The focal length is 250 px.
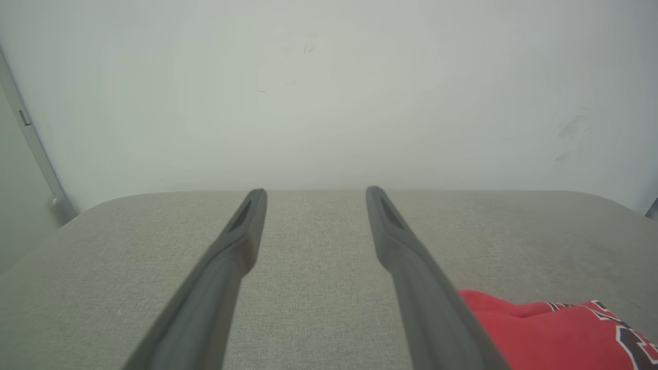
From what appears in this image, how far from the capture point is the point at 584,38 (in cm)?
57.7

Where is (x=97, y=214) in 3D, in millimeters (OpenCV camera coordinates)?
(-391, 68, 414)

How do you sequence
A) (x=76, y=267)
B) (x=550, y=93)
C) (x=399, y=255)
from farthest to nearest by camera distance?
(x=550, y=93) > (x=76, y=267) > (x=399, y=255)

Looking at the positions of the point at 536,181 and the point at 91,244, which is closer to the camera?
the point at 91,244

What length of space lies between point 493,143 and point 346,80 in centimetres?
43.8

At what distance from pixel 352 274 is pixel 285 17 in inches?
20.15

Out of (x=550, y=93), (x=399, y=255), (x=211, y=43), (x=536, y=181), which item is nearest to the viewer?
(x=399, y=255)

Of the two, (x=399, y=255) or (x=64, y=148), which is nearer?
(x=399, y=255)

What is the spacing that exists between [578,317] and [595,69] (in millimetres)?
735

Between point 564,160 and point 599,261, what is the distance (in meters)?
0.53

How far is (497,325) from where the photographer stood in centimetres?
21.5

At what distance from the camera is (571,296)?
27.8 centimetres

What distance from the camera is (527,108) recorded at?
0.64 m

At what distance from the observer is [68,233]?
14.41 inches

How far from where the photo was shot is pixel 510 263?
0.32 m

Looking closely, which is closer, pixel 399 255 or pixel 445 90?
pixel 399 255

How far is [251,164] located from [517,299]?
1.921 ft

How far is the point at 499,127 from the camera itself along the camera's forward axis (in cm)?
65.9

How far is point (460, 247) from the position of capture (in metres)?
0.35

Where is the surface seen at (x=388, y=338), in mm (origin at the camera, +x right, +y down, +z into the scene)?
(58, 156, 235)

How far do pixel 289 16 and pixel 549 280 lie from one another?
622 millimetres

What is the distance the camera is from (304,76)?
57.1 cm

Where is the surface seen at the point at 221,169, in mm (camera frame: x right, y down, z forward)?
(-277, -14, 659)
